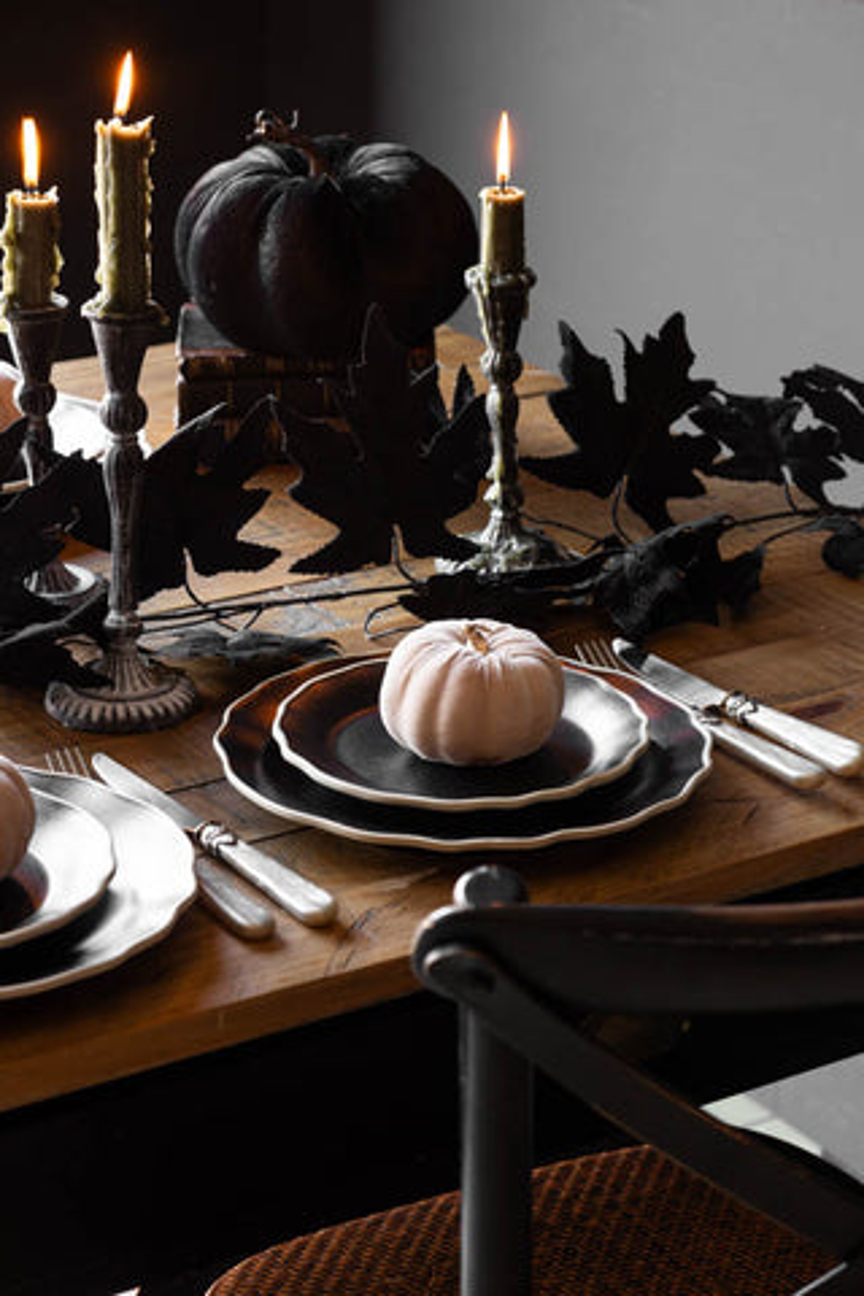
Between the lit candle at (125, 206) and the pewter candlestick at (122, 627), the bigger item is the pewter candlestick.
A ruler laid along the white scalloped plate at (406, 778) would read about 0.2 m.
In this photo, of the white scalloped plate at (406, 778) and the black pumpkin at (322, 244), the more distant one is the black pumpkin.
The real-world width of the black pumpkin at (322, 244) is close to 0.2 m.
